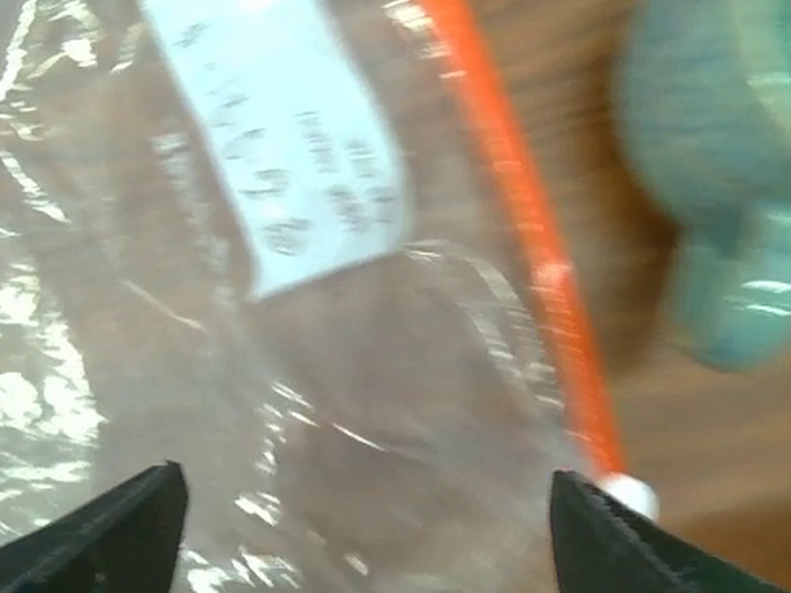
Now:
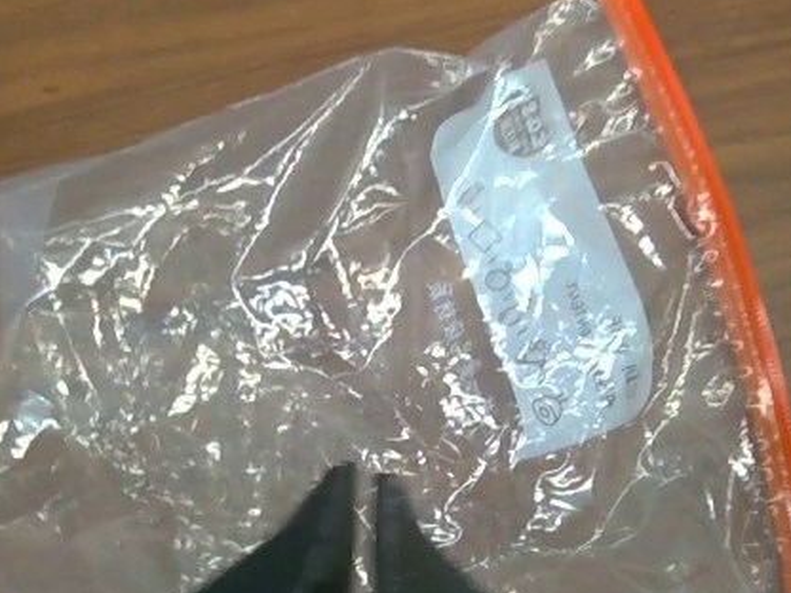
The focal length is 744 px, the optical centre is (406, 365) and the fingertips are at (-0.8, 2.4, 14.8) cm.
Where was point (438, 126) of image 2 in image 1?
out of view
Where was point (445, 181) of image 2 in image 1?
[153, 9]
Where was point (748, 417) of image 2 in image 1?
[502, 237]
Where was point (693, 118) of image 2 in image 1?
out of view
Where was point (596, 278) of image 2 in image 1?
[334, 104]
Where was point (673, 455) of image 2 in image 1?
[435, 281]
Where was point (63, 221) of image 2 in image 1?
out of view
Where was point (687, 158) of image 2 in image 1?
out of view
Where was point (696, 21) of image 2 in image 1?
out of view
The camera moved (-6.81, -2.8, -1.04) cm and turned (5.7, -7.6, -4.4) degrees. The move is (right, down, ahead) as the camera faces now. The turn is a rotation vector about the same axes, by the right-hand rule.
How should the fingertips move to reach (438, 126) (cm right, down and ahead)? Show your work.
Same point in image 1: out of view, so can't triangulate
Depth ≈ 27.0 cm
Right of the camera = (x - centre x) · depth / focal length = (438 - 406) · 27.0 / 744 = 1.2 cm
Down from the camera = (y - centre y) · depth / focal length = (126 - 365) · 27.0 / 744 = -8.7 cm
Offset = (right, down, depth) - fingertips = (1.2, -8.7, 27.0) - (-0.8, 2.4, 14.8) = (2.0, -11.1, 12.2) cm
If I closed now, would that point be between the fingertips? no
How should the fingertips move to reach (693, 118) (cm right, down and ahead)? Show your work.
Same point in image 1: out of view, so can't triangulate
Depth ≈ 25.5 cm
Right of the camera = (x - centre x) · depth / focal length = (693 - 406) · 25.5 / 744 = 9.8 cm
Down from the camera = (y - centre y) · depth / focal length = (118 - 365) · 25.5 / 744 = -8.5 cm
Offset = (right, down, depth) - fingertips = (9.8, -8.5, 25.5) - (-0.8, 2.4, 14.8) = (10.6, -10.9, 10.7) cm
If I closed now, would that point be between the fingertips? no
